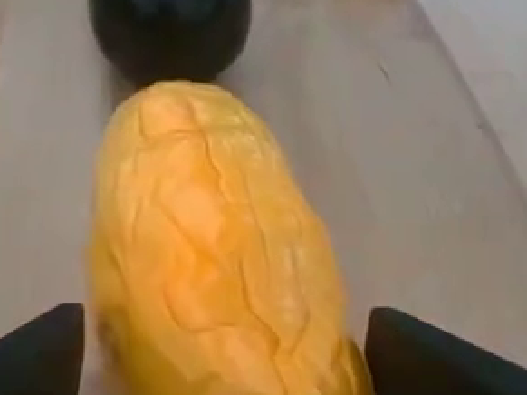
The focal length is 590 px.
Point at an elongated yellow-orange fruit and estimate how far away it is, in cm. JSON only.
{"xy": [223, 314], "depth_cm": 9.6}
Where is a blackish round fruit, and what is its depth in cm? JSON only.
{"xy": [171, 2], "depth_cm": 19.0}
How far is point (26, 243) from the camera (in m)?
0.17
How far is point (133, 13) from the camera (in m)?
0.19
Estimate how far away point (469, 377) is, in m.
0.07
